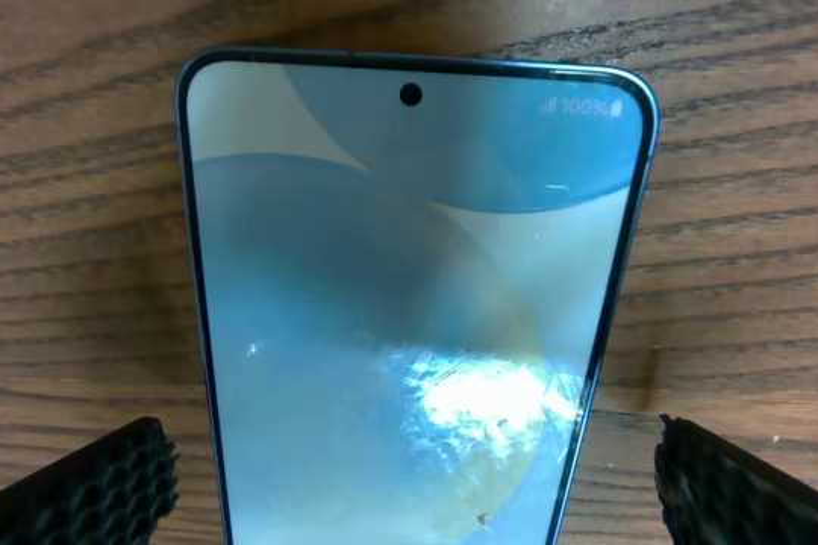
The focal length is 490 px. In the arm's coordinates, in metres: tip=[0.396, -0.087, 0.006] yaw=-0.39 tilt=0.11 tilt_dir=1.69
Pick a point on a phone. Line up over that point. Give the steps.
Phone: at (415, 186)
Where the gripper would land: (397, 434)
Error right in the picture: about 0.003 m
Error up in the picture: about 0.051 m
Picture right, in the arm's axes = (cos(yaw), sin(yaw)) = (cos(-0.39), sin(-0.39)) = (0.925, -0.380)
Picture up, in the arm's axes = (-sin(yaw), cos(yaw)) = (0.380, 0.925)
Move = error right * picture right + error up * picture up = 0.003 * (0.925, -0.380) + 0.051 * (0.380, 0.925) = (0.022, 0.046) m
Target = tip + move = (0.396, -0.087) + (0.022, 0.046) = (0.418, -0.041) m
Distance to move = sqrt(0.022^2 + 0.046^2) = 0.051 m
Lined up already (within 0.02 m)? 0.051 >= 0.02, so no
